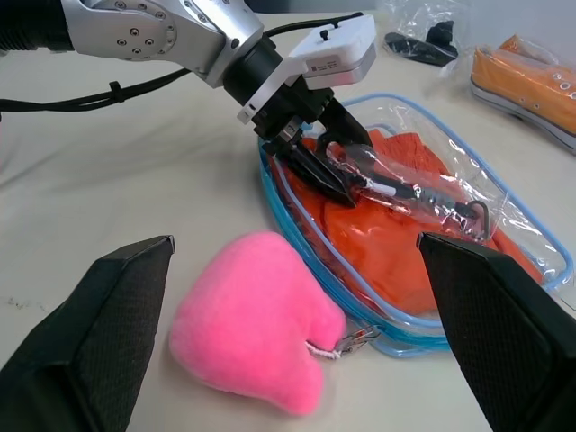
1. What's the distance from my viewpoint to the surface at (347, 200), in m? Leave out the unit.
0.274
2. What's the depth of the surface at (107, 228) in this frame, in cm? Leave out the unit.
27.5
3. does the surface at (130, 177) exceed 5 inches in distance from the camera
Yes.
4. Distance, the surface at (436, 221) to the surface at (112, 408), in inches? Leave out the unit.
10.8
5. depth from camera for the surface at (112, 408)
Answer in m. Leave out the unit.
0.063
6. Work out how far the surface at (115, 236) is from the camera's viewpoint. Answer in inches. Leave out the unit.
10.6
